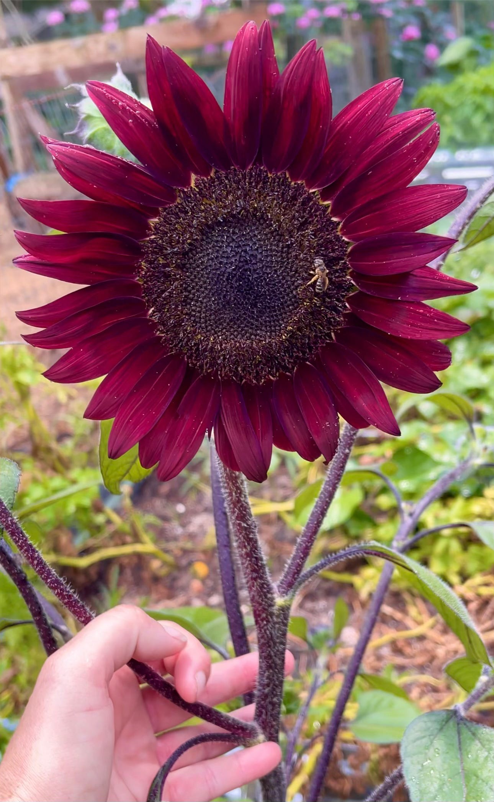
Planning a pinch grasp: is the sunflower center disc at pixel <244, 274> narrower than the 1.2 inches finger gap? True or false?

false

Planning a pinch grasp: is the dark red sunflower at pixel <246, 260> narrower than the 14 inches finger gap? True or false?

true

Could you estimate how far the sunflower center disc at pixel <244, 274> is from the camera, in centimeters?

Close to 31.5 centimeters.

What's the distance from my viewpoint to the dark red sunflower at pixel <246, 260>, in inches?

It's roughly 12.4 inches from the lens.

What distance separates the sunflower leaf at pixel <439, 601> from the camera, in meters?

I'd estimate 0.316 meters.

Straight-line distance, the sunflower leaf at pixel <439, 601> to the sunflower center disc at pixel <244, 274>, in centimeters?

Straight line: 14.1 centimeters.

